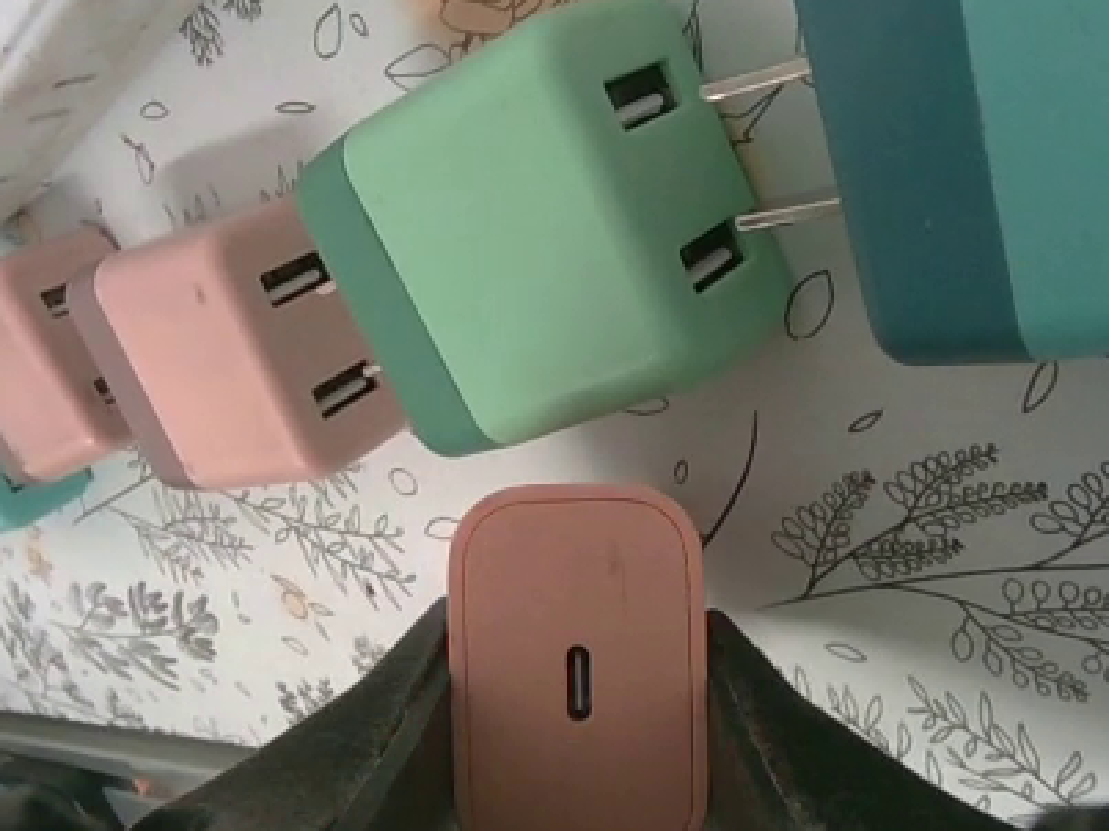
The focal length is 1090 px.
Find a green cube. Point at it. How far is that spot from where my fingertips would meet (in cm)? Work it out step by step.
Where the fingertips would meet: at (587, 633), depth ~ 14.9 cm
Green cube: at (540, 254), depth ~ 11.1 cm
Forward = object depth - fingertip depth = 11.1 - 14.9 = -3.8 cm
Right of the fingertips ~ -0.4 cm
Down from the fingertips ~ -4.4 cm
Straight-line distance = sqrt(forward**2 + right**2 + down**2) = sqrt((-3.8)**2 + (-0.4)**2 + (-4.4)**2) = 5.8 cm
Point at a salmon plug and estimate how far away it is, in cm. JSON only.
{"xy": [576, 714], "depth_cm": 11.6}
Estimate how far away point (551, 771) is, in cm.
11.5
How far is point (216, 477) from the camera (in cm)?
17.5
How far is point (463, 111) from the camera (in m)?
0.11
